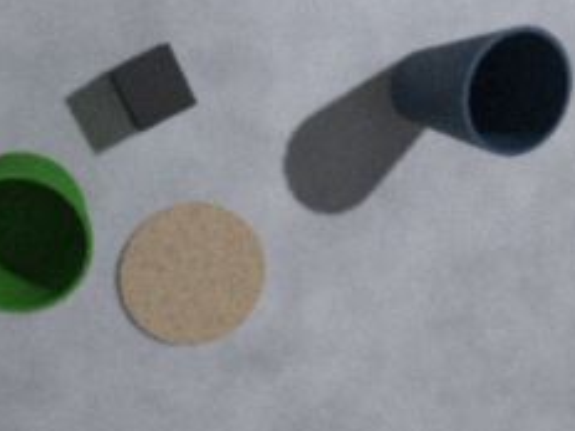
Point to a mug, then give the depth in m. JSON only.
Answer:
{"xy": [11, 226], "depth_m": 0.410}

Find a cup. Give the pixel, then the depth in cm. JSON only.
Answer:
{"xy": [501, 90], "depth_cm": 44.4}

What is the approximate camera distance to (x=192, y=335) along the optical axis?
1.519 feet

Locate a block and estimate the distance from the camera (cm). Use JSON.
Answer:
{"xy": [152, 87], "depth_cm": 38.9}

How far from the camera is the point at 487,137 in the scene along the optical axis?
0.43 metres

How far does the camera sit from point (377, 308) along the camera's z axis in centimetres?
51.2

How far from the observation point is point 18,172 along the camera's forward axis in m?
0.33

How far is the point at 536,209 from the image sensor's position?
53.9 centimetres

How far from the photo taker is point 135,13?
41.4cm

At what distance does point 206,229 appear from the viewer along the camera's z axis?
45.1 centimetres

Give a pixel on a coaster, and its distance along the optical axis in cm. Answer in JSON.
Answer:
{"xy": [192, 273], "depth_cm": 45.4}
